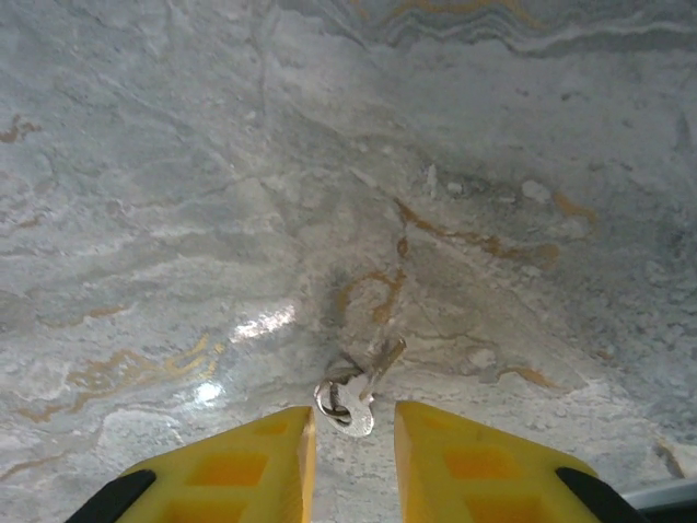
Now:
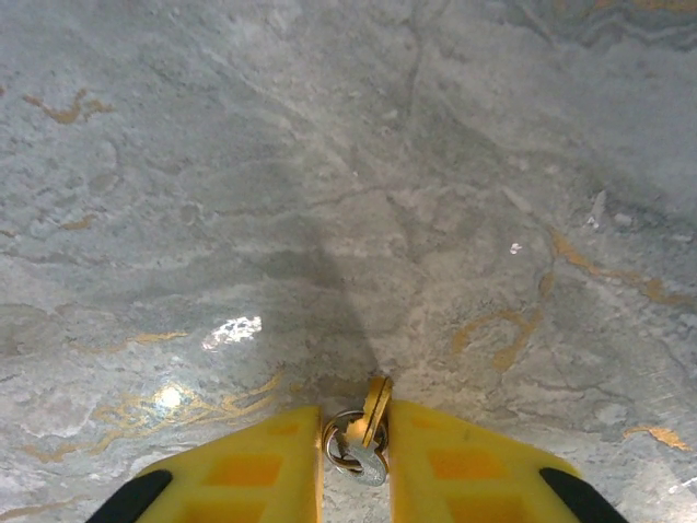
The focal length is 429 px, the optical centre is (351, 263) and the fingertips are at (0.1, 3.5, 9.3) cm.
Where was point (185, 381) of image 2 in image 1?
[133, 347]
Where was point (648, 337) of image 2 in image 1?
[498, 288]
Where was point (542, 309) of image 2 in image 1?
[404, 269]
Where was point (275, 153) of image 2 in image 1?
[168, 154]
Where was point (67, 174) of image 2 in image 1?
[16, 183]
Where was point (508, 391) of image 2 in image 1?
[391, 342]
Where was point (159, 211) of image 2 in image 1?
[90, 208]
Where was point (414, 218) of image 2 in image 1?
[285, 198]
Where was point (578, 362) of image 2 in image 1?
[444, 314]
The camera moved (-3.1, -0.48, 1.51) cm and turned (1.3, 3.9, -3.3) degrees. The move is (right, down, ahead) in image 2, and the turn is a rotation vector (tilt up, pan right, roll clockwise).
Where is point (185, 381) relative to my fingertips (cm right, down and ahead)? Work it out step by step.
Match in image 1: (133, 347)
Lens distortion: small
Without the rotation = (133, 347) rotated by (-1.3, -3.9, 3.3) degrees = (89, 346)
Disparity in x = 89 - 185 = -96 px
Pixels from centre = 89 - 351 = -262 px
Depth = (focal length × move right - pixels from centre × move ahead) / disparity = (429 × (-3.1) - (-262) × 1.51) / (-96) = (-1329.9 - (-395.62)) / (-96) = -934.28 / (-96) = 9.7 cm
Right of the camera = (x - centre x) × depth / focal length = (185 - 351) × 9.7 / 429 = -3.8 cm
Down from the camera = (y - centre y) × depth / focal length = (381 - 263) × 9.7 / 429 = 2.7 cm
From the fingertips = (right, down, depth) - fingertips = (-3.8, 2.7, 9.7) - (0.1, 3.5, 9.3) = (-3.9, -0.8, 0.4) cm
Between the fingers? maybe
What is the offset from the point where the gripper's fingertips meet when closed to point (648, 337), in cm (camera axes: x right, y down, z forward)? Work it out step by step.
Match in image 1: (498, 288)
Lens distortion: small
Without the rotation = (498, 288) rotated by (-1.3, -3.9, 3.3) degrees = (464, 305)
Disparity in x = 464 - 648 = -184 px
Pixels from centre = 464 - 351 = 113 px
Depth = (focal length × move right - pixels from centre × move ahead) / disparity = (429 × (-3.1) - 113 × 1.51) / (-184) = (-1329.9 - 170.63) / (-184) = -1500.53 / (-184) = 8.2 cm
Right of the camera = (x - centre x) × depth / focal length = (648 - 351) × 8.2 / 429 = 5.7 cm
Down from the camera = (y - centre y) × depth / focal length = (337 - 263) × 8.2 / 429 = 1.4 cm
From the fingertips = (right, down, depth) - fingertips = (5.7, 1.4, 8.2) - (0.1, 3.5, 9.3) = (5.6, -2.1, -1.1) cm
Between the fingers? no
